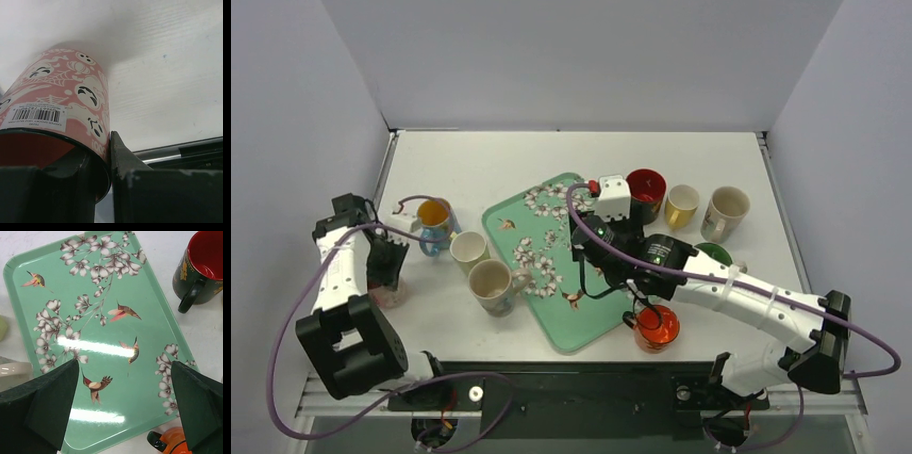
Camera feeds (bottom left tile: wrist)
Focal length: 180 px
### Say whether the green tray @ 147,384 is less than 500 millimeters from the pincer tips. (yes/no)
Yes

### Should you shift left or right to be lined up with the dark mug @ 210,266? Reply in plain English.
From the hand's current position, the dark mug @ 210,266 is to the right.

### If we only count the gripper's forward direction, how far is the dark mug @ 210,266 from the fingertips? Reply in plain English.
The approach-axis offset between the TCP and the dark mug @ 210,266 is 29.5 centimeters.

